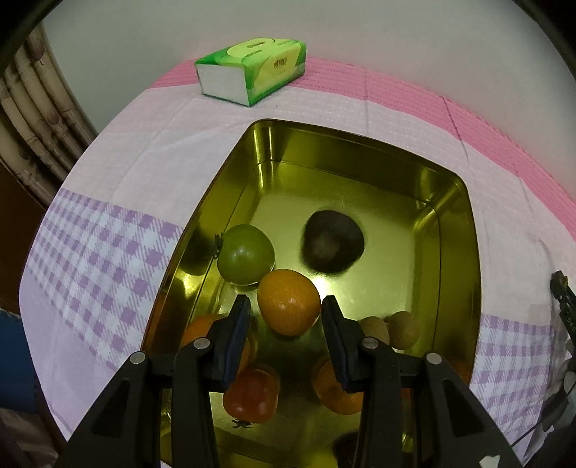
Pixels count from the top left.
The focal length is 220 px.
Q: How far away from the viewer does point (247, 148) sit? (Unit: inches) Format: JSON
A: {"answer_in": 6.0}
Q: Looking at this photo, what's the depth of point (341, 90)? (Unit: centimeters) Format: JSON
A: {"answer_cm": 25.7}
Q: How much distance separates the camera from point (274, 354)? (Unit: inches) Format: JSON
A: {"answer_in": 5.2}
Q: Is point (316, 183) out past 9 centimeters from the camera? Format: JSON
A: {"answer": true}
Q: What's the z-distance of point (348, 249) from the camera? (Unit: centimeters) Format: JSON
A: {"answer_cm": 15.9}
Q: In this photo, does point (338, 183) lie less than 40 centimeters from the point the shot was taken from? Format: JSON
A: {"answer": true}
